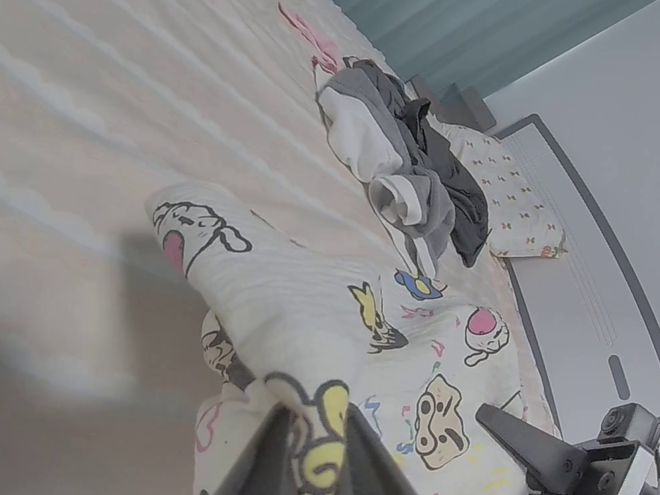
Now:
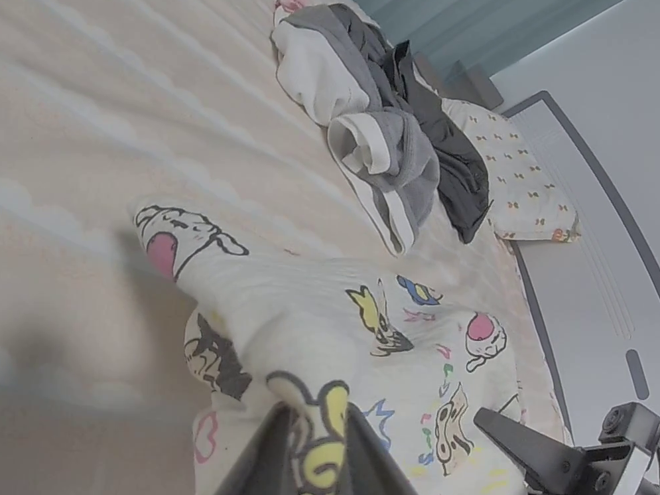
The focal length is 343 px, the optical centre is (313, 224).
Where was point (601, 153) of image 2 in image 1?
[587, 175]
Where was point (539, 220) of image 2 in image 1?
[530, 239]
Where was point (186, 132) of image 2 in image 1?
[288, 211]
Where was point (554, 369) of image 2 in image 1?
[544, 373]
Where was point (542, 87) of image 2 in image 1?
[533, 110]
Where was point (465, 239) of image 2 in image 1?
[468, 264]
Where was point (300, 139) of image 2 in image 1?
[352, 198]
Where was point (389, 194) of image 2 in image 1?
[417, 239]
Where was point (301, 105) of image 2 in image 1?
[348, 166]
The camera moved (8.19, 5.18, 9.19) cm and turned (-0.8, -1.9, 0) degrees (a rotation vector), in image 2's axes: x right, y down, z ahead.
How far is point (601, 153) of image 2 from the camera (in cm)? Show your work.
Same point in image 1: (587, 175)
Lens distortion: too large to triangulate
Depth by eye ≈ 107.5 cm
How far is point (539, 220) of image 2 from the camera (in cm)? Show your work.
Same point in image 1: (530, 239)
Lens distortion: too large to triangulate
Depth by eye ≈ 101.9 cm
